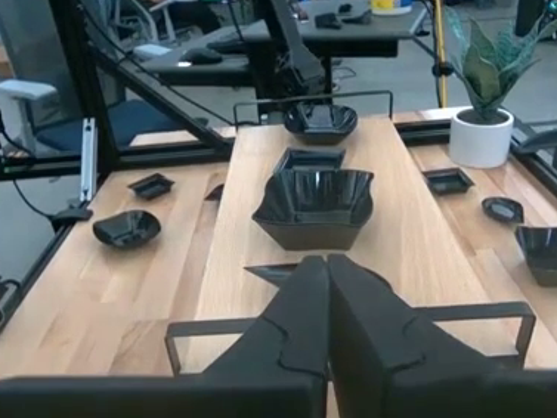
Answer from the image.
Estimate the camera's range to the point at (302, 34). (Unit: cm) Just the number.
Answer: 114.7
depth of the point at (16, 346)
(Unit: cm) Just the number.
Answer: 52.7
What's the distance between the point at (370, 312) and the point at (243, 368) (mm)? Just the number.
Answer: 26
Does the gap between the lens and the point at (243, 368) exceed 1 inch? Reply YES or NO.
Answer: YES.
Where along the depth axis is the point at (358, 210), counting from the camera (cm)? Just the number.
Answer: 36.1
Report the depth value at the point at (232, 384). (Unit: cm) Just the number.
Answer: 3.5
